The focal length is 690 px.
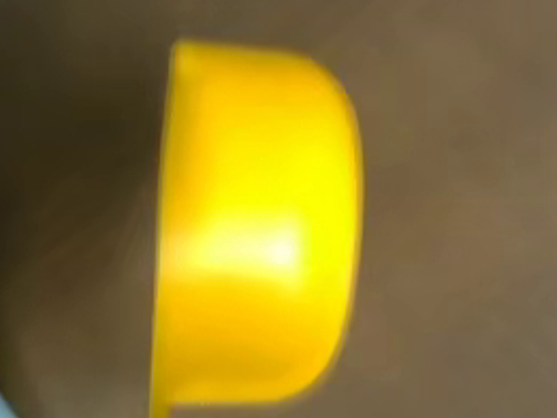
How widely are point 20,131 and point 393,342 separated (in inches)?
7.11

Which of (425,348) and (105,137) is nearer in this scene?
(425,348)

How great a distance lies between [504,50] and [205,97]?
0.155 metres

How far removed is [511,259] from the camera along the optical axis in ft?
0.777

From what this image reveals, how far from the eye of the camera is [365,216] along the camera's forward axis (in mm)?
251

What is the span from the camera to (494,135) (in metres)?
0.236

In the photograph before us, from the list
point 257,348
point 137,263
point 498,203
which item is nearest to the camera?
point 257,348

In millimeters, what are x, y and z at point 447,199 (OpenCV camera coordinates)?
(54, -3, 242)

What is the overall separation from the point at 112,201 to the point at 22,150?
0.052 meters

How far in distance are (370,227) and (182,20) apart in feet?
0.350

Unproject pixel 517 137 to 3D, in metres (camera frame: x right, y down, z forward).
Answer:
(0.074, -0.022, 0.234)

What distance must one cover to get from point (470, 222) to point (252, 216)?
0.499 feet

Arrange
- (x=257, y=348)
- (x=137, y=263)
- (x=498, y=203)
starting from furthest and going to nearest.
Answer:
(x=137, y=263)
(x=498, y=203)
(x=257, y=348)

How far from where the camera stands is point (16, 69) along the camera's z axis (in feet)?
0.969

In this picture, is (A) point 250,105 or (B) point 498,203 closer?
(A) point 250,105

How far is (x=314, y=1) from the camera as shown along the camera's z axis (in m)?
0.252

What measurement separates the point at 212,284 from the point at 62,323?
0.708 feet

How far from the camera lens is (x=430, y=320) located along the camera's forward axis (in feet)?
0.806

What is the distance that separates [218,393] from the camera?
0.108 meters

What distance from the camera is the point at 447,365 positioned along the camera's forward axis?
0.245 meters

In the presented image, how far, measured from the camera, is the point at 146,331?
0.925 feet

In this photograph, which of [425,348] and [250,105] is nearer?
[250,105]

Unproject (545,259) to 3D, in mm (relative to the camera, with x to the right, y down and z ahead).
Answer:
(82, 16, 234)
